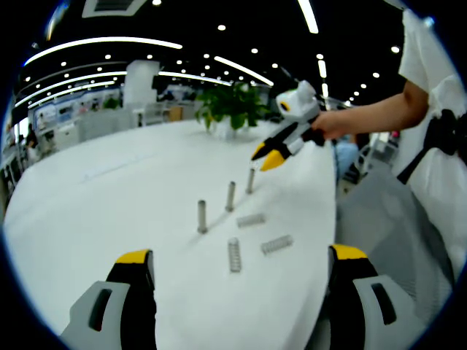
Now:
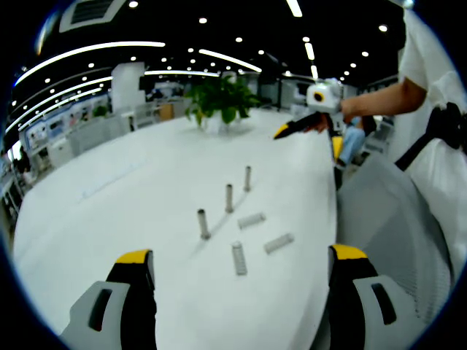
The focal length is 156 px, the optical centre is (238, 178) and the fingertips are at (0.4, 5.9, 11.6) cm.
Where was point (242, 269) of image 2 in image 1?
[237, 266]
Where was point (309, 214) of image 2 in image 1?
[309, 220]
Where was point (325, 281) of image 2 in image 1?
[324, 281]
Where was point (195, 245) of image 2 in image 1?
[192, 237]
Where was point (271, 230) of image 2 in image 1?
[269, 232]
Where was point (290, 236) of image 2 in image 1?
[288, 239]
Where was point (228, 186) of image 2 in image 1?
[231, 183]
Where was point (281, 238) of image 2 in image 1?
[279, 239]
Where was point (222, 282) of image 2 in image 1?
[215, 277]
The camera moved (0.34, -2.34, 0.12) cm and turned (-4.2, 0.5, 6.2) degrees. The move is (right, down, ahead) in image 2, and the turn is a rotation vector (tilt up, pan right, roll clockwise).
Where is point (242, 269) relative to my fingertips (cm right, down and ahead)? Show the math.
Same point in image 1: (237, 266)
Lens distortion: too large to triangulate
Depth ≈ 19.0 cm
Right of the camera ≈ 0.6 cm
Down from the camera ≈ 12.6 cm
From the fingertips = (right, down, depth) − fingertips = (0.6, 12.6, 19.0) − (0.4, 5.9, 11.6) = (0.2, 6.7, 7.4) cm
Between the fingers? no
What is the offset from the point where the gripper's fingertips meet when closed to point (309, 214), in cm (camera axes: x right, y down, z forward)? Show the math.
Same point in image 1: (309, 220)
Lens distortion: too large to triangulate
Depth ≈ 28.8 cm
Right of the camera ≈ 14.5 cm
Down from the camera ≈ 7.2 cm
From the fingertips = (right, down, depth) − fingertips = (14.5, 7.2, 28.8) − (0.4, 5.9, 11.6) = (14.1, 1.3, 17.2) cm
Between the fingers? no
